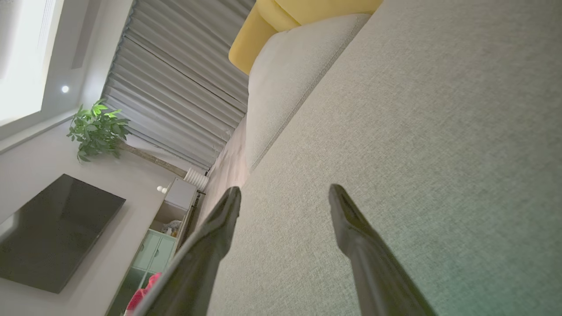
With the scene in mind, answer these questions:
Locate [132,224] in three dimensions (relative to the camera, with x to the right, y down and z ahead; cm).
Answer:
(-181.8, 59.2, 262.2)

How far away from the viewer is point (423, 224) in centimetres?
13.4

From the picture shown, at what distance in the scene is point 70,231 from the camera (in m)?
2.057

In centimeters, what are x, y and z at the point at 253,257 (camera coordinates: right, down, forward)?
(-3.5, 10.5, 27.7)

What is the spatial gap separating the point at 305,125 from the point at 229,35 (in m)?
3.631

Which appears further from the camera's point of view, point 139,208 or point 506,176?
point 139,208

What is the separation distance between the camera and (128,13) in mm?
2839

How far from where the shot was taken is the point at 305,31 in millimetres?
834

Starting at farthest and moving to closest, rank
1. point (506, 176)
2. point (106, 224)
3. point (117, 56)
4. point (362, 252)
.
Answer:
point (117, 56), point (106, 224), point (506, 176), point (362, 252)

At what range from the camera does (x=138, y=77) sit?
3.364 metres

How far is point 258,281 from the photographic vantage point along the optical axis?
246mm

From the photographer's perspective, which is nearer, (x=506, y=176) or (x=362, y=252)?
(x=362, y=252)

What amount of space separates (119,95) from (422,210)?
14.765 feet

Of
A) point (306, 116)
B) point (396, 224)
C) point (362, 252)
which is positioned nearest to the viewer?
point (362, 252)

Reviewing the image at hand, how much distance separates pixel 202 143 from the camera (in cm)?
406.9

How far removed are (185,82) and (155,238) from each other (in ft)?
8.200

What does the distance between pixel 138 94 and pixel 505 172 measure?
14.383 feet

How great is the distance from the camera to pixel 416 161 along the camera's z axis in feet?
0.504

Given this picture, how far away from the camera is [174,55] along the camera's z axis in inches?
129.06

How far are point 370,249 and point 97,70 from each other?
4396 mm

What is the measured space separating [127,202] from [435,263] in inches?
133.95

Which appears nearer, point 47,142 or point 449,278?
point 449,278

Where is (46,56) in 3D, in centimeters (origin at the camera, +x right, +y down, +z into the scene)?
(-263.5, -134.0, 226.7)
